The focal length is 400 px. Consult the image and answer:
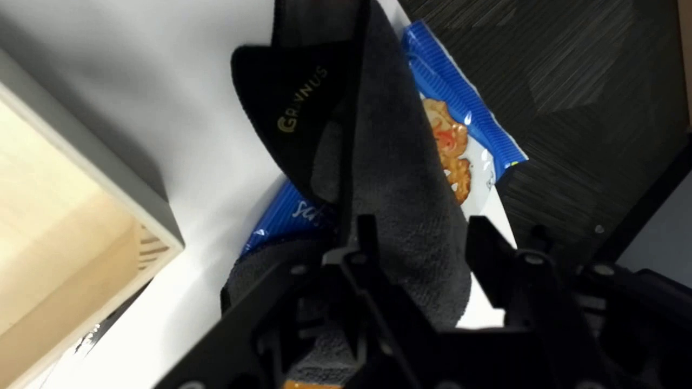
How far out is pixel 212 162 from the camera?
217 millimetres

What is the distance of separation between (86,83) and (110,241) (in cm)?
7.7

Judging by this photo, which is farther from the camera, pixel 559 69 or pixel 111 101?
pixel 559 69

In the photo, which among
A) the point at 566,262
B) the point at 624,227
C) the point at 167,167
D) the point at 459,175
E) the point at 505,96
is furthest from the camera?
the point at 624,227

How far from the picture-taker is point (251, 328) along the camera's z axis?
0.305 feet

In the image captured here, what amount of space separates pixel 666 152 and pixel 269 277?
8.310 feet

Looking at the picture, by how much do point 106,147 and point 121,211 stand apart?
0.108ft

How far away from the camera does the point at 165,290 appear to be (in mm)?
222

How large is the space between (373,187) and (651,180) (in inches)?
93.94

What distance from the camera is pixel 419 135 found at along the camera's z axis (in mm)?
210

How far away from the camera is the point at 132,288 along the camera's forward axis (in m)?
0.163

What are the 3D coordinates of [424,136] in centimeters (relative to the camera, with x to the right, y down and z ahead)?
(4.0, -3.2, 21.2)

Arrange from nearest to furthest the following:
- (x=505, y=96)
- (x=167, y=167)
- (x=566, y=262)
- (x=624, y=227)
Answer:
(x=167, y=167) < (x=505, y=96) < (x=566, y=262) < (x=624, y=227)

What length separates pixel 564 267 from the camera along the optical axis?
185.1 centimetres

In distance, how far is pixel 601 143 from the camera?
5.642ft

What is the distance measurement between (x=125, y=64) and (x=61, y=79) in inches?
1.07

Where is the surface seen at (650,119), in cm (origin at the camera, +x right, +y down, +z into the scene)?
(141.8, -35.9, 186.8)

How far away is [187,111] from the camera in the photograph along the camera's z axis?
204mm

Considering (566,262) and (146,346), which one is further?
(566,262)

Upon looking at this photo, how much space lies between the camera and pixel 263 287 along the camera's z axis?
11.0 cm

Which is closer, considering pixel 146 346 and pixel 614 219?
pixel 146 346

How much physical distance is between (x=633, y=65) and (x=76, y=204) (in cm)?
206.2

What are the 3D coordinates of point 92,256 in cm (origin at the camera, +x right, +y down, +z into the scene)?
(-12.9, 3.1, 20.0)
